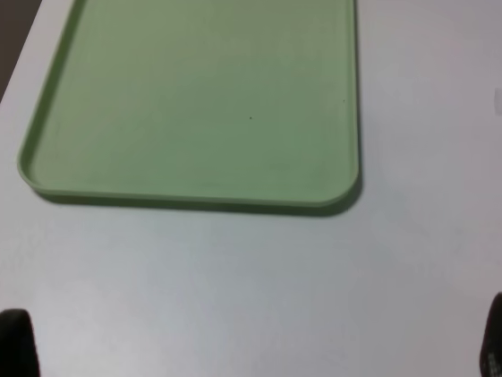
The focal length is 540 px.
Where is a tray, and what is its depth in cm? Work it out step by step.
Pixel: (197, 98)
Edge pixels: (38, 103), (356, 103)
Size in the image = 356 - 38 = 318 px
Real size ≈ 26.4 cm
Depth = focal length × real size / size in the image = 540 × 26.4 / 318 = 44.8 cm
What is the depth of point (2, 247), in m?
0.401
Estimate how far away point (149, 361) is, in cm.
35.1
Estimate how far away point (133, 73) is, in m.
0.481
